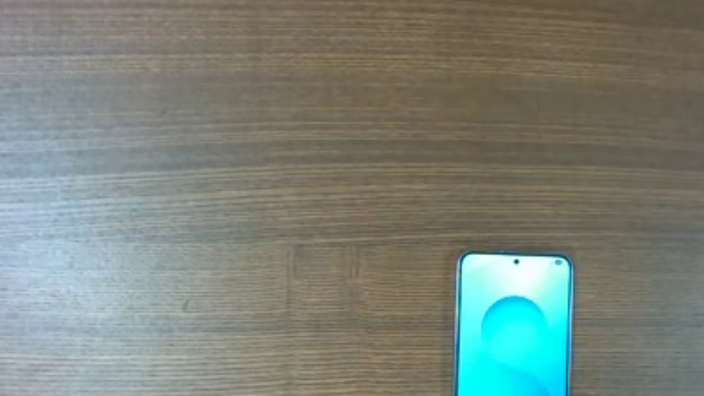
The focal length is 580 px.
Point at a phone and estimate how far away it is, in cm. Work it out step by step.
Position in the image: (513, 287)
Opposite edges: (454, 373), (569, 376)
Size in pixels = √((569 - 454)² + (376 - 373)²) = 115 px
Actual size ≈ 7.1 cm
Distance from the camera = focal length · actual size / size in pixels = 580 · 7.1 / 115 = 35.8 cm
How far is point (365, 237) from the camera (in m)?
0.343
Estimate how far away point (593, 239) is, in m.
0.361
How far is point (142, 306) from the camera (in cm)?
32.6
